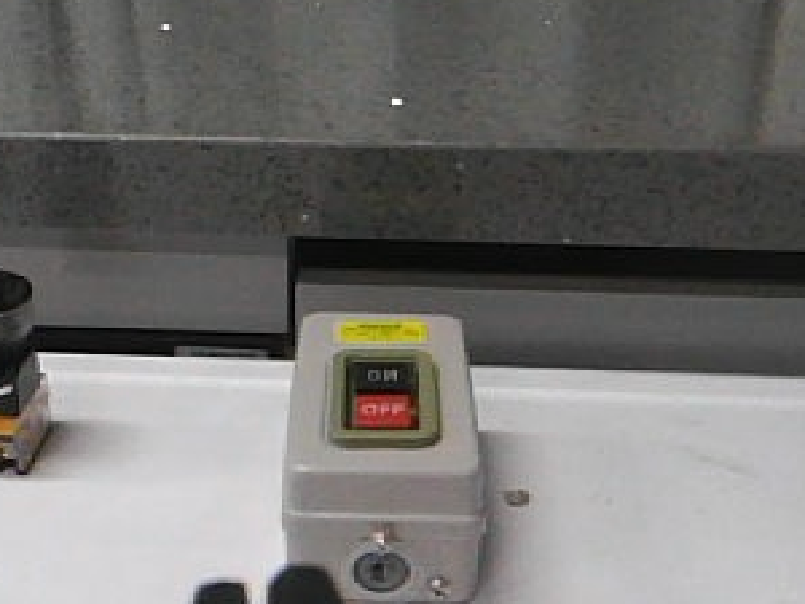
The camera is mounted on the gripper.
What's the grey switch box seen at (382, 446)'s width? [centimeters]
About 5.6 centimetres.
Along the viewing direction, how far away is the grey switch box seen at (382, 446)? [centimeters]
About 38.6 centimetres.
